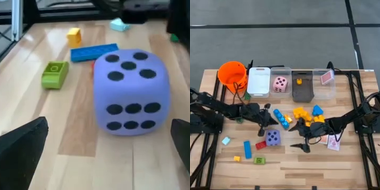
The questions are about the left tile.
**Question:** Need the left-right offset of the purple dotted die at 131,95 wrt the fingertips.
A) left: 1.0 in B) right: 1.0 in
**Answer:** B)

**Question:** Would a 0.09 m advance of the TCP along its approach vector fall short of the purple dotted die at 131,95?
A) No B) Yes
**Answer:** A)

